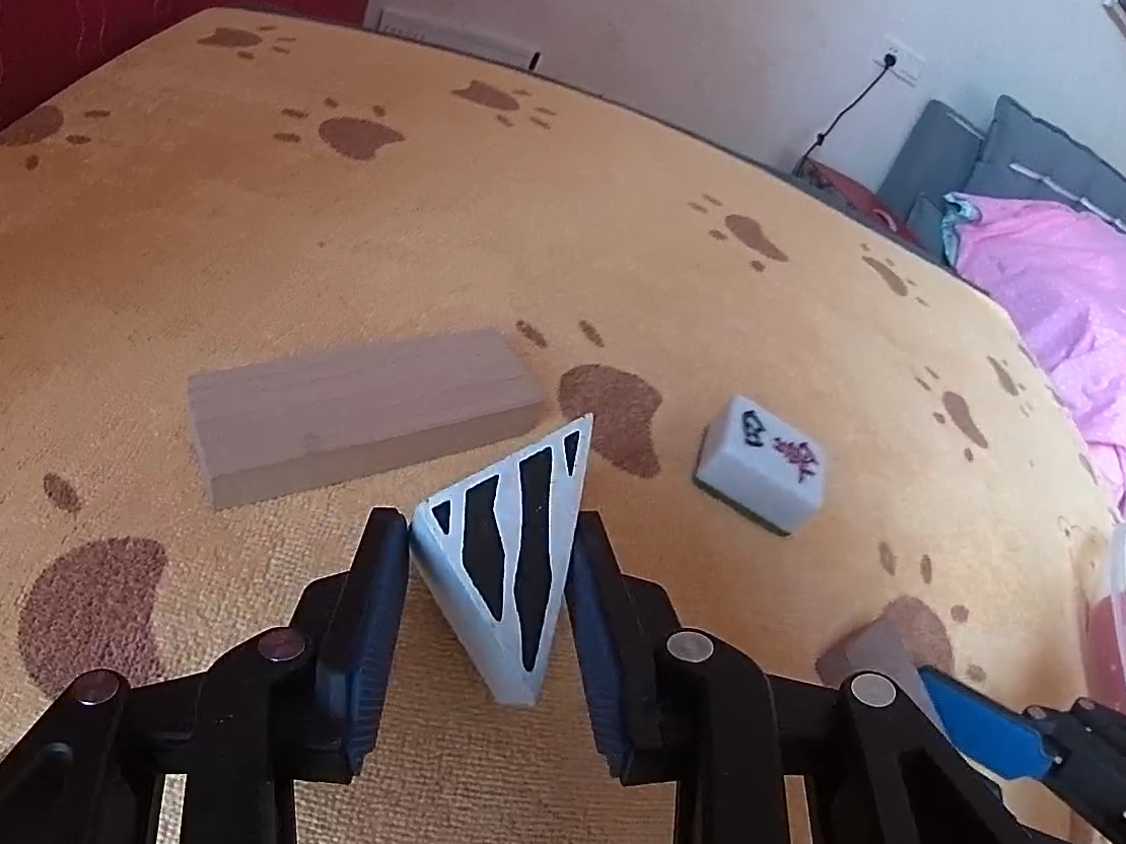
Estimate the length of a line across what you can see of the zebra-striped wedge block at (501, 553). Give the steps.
True size: about 2.8 cm
Edges: (413, 539), (570, 565)
Apparent size = sqrt((570 - 413)^2 + (565 - 539)^2) = 159 px
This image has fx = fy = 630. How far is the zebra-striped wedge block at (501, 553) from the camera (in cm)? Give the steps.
Distance from the camera = focal length * true size / apparent size = 630 * 2.8 / 159 = 11.1 cm
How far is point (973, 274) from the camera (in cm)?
118.6
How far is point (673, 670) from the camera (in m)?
0.073
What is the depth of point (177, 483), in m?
0.132
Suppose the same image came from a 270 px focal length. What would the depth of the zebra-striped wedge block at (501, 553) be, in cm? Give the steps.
Distance from the camera = focal length * true size / apparent size = 270 * 2.8 / 159 = 4.8 cm
